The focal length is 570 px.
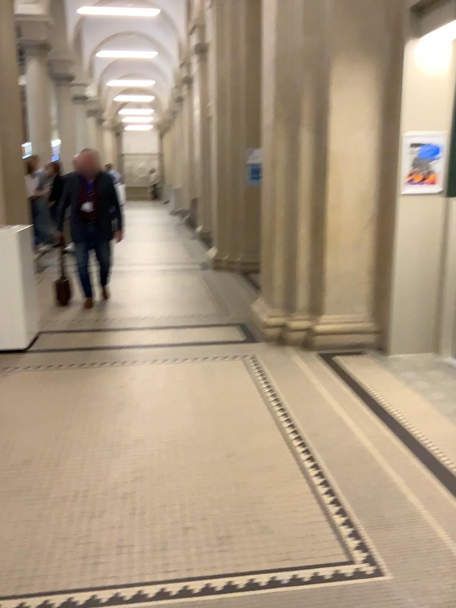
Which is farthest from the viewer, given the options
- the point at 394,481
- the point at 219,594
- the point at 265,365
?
the point at 265,365

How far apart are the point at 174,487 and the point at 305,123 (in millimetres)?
3124

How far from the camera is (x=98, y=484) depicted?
273 centimetres

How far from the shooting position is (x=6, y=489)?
270cm

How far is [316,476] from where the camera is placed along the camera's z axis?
2.79 metres

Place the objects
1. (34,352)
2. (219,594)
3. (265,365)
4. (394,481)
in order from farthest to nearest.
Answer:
(34,352), (265,365), (394,481), (219,594)

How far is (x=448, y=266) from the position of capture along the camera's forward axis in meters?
4.48

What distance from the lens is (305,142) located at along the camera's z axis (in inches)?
182

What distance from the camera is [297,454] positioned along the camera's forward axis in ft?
9.84

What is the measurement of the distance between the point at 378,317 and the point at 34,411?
2.78 meters

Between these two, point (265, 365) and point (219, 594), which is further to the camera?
point (265, 365)

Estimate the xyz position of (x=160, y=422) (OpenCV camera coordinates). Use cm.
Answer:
(-40, 70, 340)

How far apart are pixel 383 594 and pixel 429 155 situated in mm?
3267

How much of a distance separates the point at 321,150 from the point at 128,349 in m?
2.27

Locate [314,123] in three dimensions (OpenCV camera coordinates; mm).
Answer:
(694, -1454, 4599)

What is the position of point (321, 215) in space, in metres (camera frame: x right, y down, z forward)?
(0.78, -0.74, 4.75)

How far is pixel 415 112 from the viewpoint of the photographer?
4.31 meters

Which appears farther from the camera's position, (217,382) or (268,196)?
(268,196)

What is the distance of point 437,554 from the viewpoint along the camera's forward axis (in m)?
2.21

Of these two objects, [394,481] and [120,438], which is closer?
[394,481]

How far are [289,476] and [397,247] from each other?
2.36 metres

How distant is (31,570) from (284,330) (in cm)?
313

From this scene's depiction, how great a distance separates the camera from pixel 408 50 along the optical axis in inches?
167
